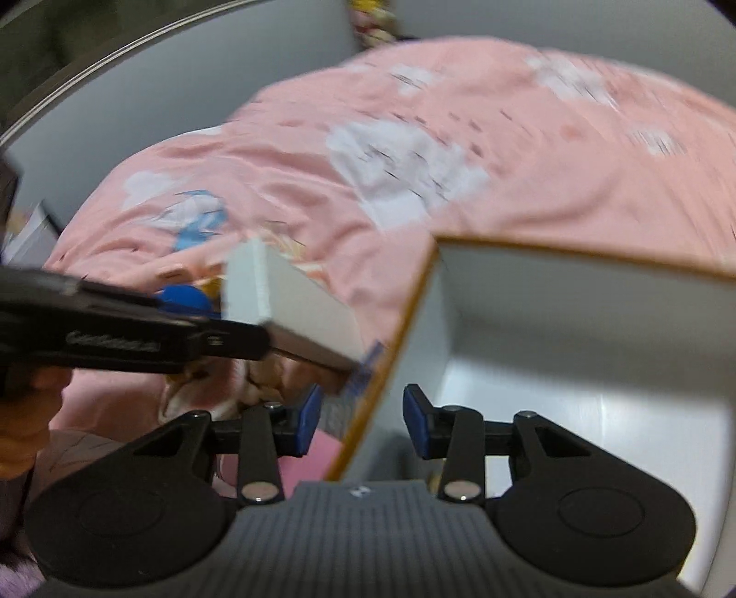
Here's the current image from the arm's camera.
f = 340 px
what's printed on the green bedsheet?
the sheet is pink, not green; it has white patches and other patterns
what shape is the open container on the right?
rectangular, like a box
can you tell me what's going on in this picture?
a black gripper with blue fingertips is held over a bed with a patterned pink sheet, next to an open white box and a few small items.
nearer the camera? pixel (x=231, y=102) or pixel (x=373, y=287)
pixel (x=373, y=287)
